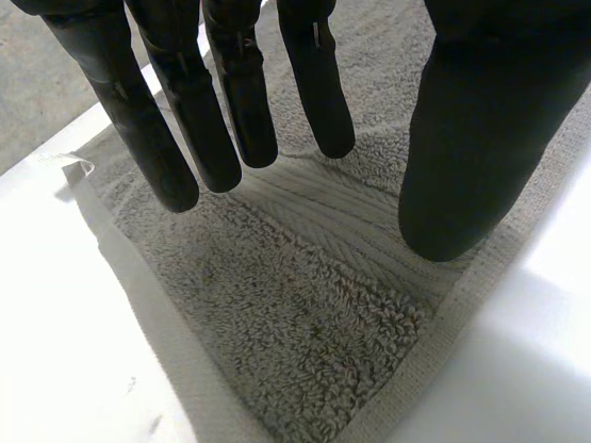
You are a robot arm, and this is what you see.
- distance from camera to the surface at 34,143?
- Depth: 23.5 in.
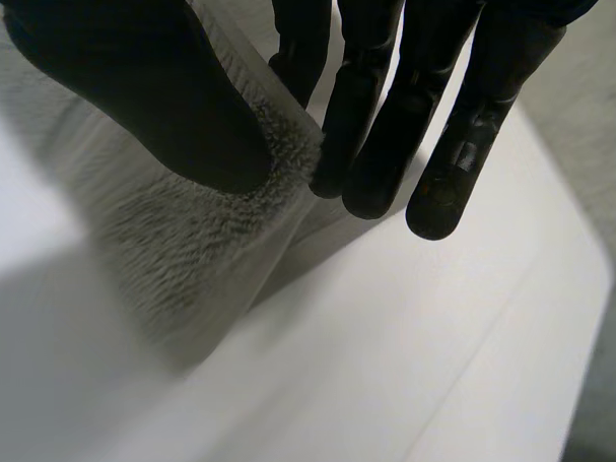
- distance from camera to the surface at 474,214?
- Depth: 15.4 in.
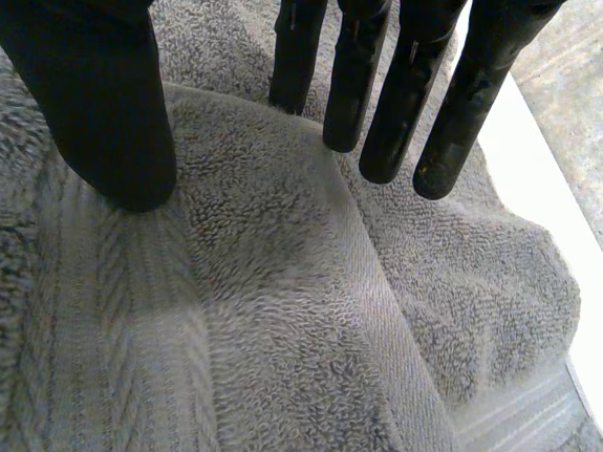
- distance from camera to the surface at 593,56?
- Depth: 18.4 in.
